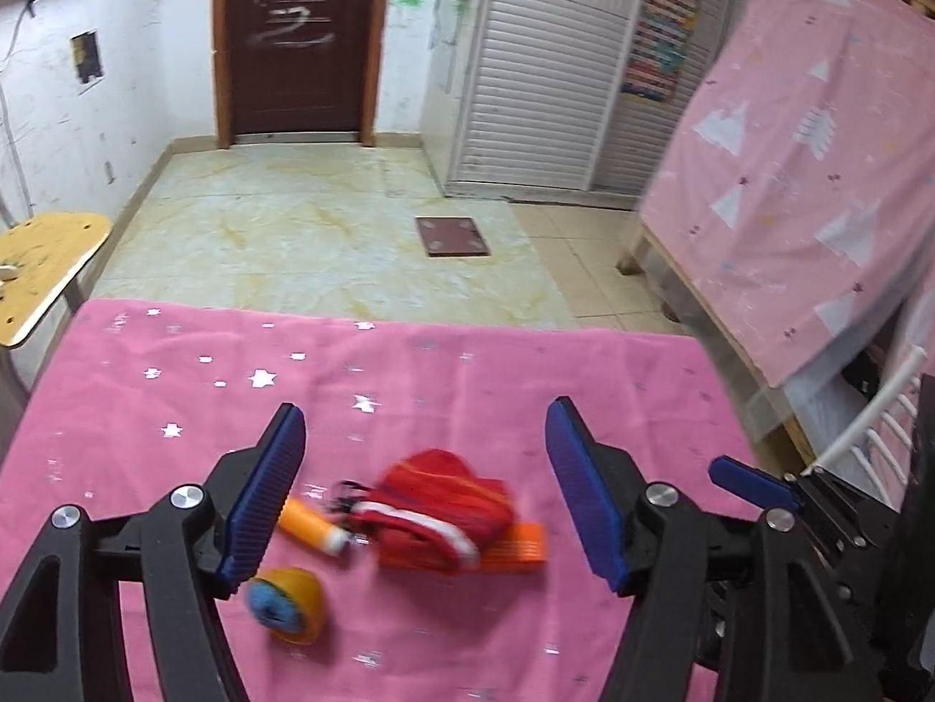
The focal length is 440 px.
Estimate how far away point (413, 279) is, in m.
1.576
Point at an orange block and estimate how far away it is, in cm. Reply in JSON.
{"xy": [524, 554], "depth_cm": 20.1}
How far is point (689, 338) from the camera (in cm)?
38.1
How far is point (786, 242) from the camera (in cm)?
99.7
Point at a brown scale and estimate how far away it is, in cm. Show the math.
Pixel: (452, 237)
Edge pixels: (420, 236), (482, 236)
Apparent span = 482 - 420 = 62 px
True span: about 26.3 cm
Depth = focal length * true span / apparent span = 440 * 26.3 / 62 = 186.6 cm
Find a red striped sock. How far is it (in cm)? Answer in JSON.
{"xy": [441, 507], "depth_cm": 20.1}
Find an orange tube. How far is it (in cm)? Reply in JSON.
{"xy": [308, 521], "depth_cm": 21.1}
